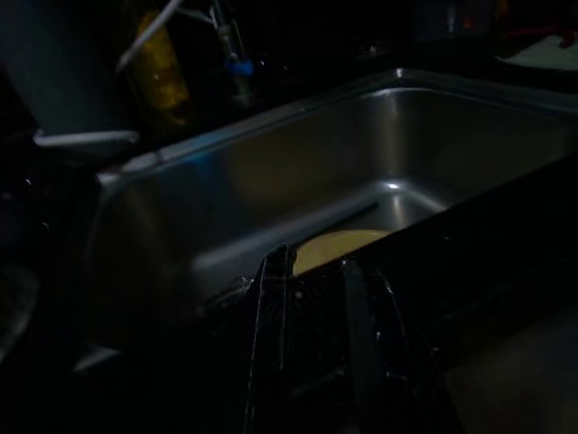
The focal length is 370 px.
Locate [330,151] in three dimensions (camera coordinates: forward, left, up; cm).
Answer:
(58.1, -6.2, 9.9)

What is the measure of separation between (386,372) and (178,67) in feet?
1.839

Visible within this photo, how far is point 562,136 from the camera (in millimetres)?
368

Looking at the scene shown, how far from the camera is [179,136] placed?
530mm

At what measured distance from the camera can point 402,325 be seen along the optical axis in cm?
7.9

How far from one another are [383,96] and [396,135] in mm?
64

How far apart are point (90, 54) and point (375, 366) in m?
0.515

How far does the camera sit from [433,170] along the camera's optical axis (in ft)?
1.846

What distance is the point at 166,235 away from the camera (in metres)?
0.528

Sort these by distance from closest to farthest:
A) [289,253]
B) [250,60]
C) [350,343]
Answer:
[350,343], [289,253], [250,60]

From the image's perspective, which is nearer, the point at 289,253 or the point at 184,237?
the point at 289,253

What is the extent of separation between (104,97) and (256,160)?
0.710 ft

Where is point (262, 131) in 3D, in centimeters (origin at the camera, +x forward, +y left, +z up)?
(53.7, 4.2, 12.1)

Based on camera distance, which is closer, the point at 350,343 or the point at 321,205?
the point at 350,343

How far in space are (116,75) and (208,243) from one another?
0.273 meters

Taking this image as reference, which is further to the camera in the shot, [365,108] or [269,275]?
[365,108]

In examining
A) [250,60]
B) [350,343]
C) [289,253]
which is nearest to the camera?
[350,343]

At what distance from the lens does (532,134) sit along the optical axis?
398mm

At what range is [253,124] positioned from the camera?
0.540 meters

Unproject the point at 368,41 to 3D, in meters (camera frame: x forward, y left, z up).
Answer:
(0.636, -0.135, 0.302)

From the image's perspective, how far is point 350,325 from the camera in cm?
8.0

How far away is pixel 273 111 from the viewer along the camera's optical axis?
55.2 cm

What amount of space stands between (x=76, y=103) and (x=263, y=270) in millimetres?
462
